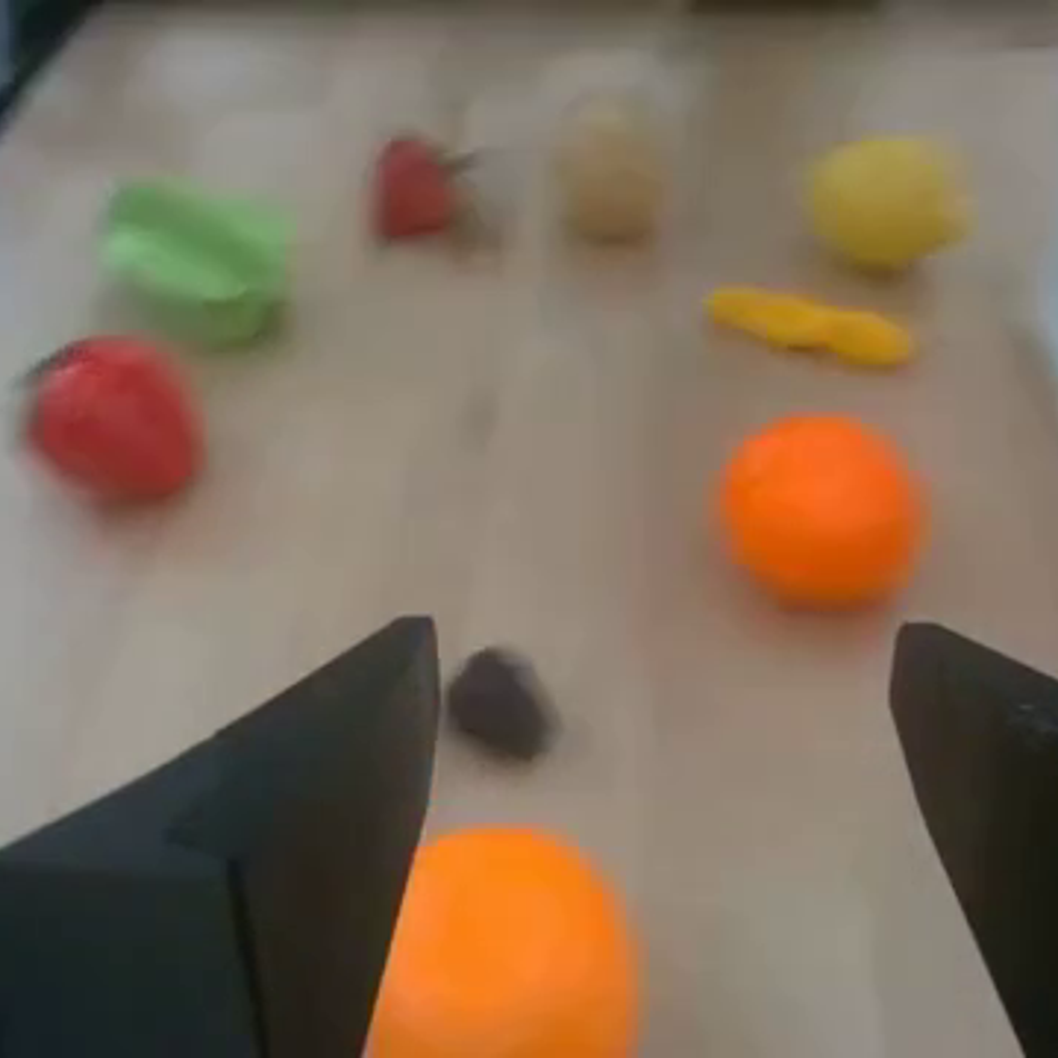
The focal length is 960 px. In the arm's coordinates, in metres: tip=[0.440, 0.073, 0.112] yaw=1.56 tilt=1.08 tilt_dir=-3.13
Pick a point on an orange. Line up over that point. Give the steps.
Orange: at (501, 941)
Spot straight below the gripper: (650, 984)
Gap right in the image ≈ -0.027 m
Gap up in the image ≈ -0.005 m (as if seen from straight overhead; perspective puts the point's pixel above the landing spot)
Image right, in the arm's axes = (cos(yaw), sin(yaw)) = (cos(1.56), sin(1.56)) = (0.011, 1.000)
Image up, in the arm's axes = (-sin(yaw), cos(yaw)) = (-1.000, 0.011)
Move = gap right × image right + gap up × image up = -0.027 × (0.011, 1.000) + (-0.005) × (-1.000, 0.011) = (0.005, -0.027) m
Goal = tip + move = (0.440, 0.073) + (0.005, -0.027) = (0.445, 0.046) m
Distance to move = √(0.005² + (-0.027)²) = 0.027 m
Already lined up (within 0.02 m)? 0.027 ≥ 0.02, so no
